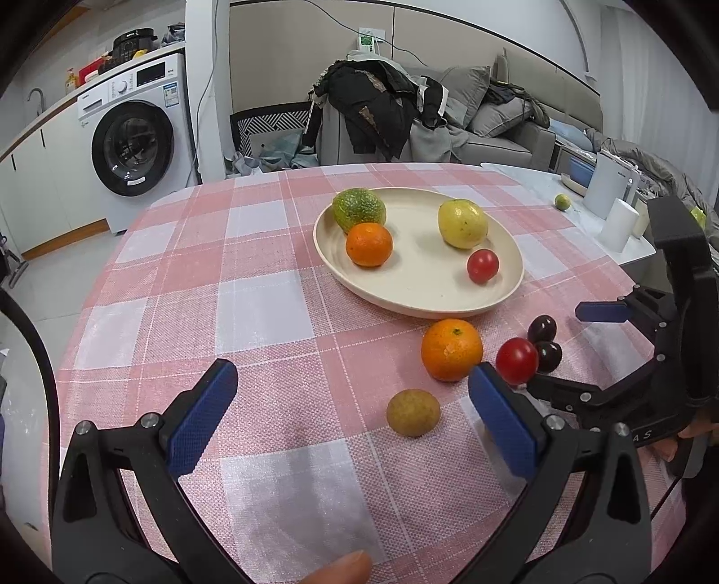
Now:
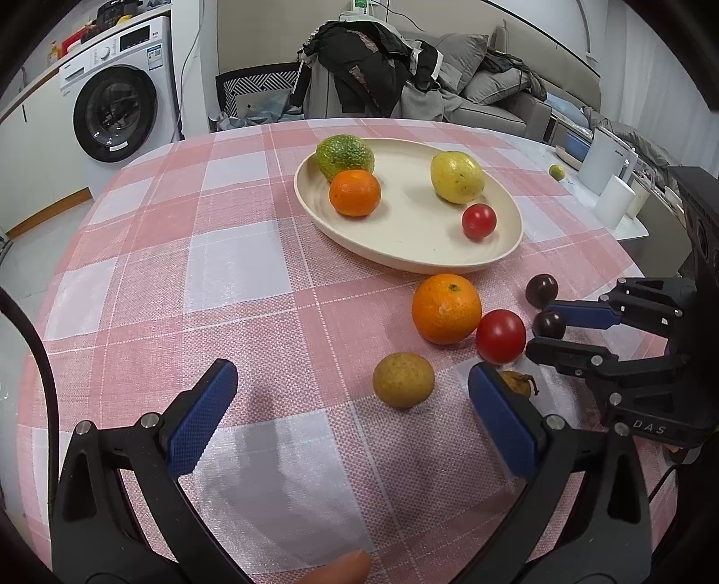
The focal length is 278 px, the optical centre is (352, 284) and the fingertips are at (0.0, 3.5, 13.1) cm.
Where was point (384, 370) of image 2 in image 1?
[396, 404]
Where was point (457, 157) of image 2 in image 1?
[462, 205]
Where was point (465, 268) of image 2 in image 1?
[469, 312]
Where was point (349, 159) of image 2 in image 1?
[363, 212]
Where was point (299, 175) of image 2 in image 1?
[317, 227]
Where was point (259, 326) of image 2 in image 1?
[285, 367]
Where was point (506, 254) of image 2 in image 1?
[508, 295]
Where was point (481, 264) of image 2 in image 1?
[485, 307]
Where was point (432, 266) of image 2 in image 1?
[438, 312]
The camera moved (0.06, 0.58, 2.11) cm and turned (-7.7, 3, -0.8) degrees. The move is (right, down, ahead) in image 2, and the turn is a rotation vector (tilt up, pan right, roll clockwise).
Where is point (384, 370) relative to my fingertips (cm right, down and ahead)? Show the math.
In image 1: (396, 404)
Lens distortion: small
With the camera's turn undone = (396, 404) rotated by (7.7, -3, 0.8) degrees = (378, 362)
Disparity in y = 362 − 370 = -8 px, too small to triangulate
Depth by eye ≈ 11.1 cm
Right of the camera ≈ 1.3 cm
Down from the camera ≈ 3.6 cm
Offset = (right, down, depth) − fingertips = (1.3, 3.6, 11.1) − (0.0, 3.5, 13.1) = (1.3, 0.1, -2.0) cm
Would the fingertips close on that exact spot? yes
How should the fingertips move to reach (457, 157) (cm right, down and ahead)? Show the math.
In image 1: (462, 205)
Lens distortion: too large to triangulate
Depth by eye ≈ 21.0 cm
Right of the camera ≈ 9.1 cm
Down from the camera ≈ -11.1 cm
Offset = (right, down, depth) − fingertips = (9.1, -11.1, 21.0) − (0.0, 3.5, 13.1) = (9.1, -14.6, 7.9) cm
Would the fingertips close on that exact spot? no
